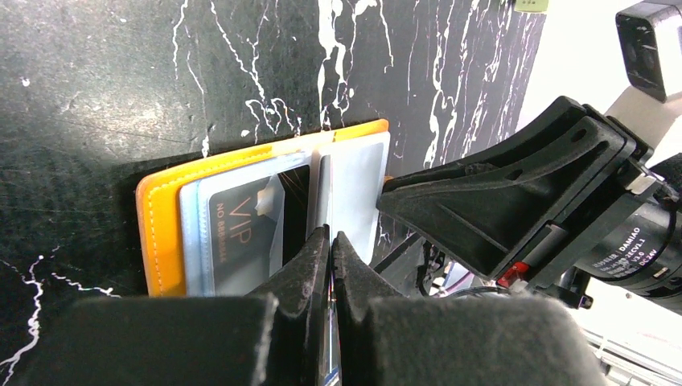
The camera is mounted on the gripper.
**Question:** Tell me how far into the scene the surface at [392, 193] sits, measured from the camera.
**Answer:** 214 millimeters

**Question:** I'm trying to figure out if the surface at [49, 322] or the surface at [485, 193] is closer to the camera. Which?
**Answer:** the surface at [49, 322]

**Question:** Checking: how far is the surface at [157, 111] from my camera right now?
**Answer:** 107 millimeters

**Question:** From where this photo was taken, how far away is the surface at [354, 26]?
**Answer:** 170 millimeters

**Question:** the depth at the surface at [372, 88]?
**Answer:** 201 millimeters

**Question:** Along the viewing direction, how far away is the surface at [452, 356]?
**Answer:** 30 millimeters

